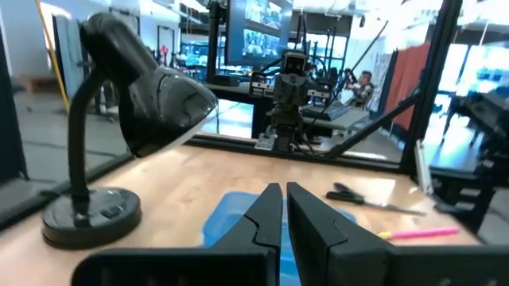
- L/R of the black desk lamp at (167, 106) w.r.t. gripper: left
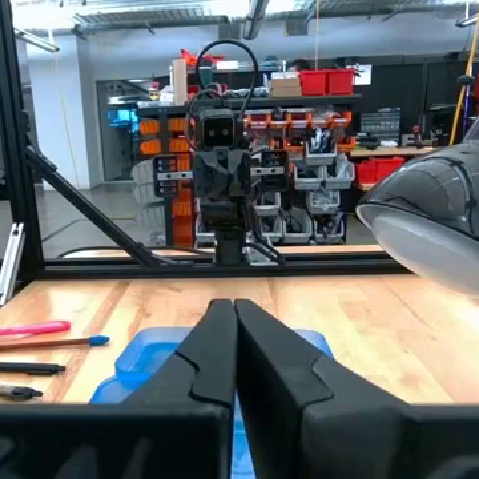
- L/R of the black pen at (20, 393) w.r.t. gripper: left
